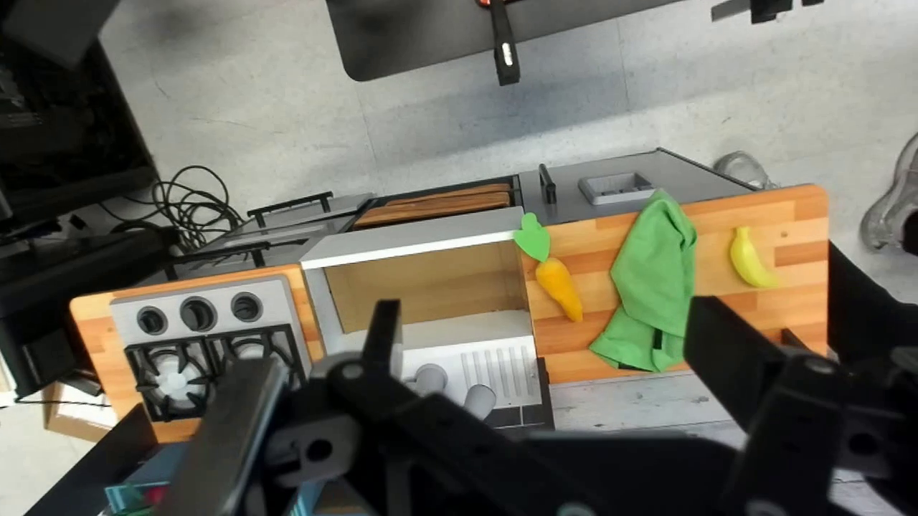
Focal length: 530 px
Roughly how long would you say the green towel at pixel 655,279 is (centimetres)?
24.7
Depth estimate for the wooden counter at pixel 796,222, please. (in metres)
0.691
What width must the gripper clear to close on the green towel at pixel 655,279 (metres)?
0.116
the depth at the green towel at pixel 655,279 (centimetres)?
72.8
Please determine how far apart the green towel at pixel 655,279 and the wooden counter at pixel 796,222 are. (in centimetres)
19.1
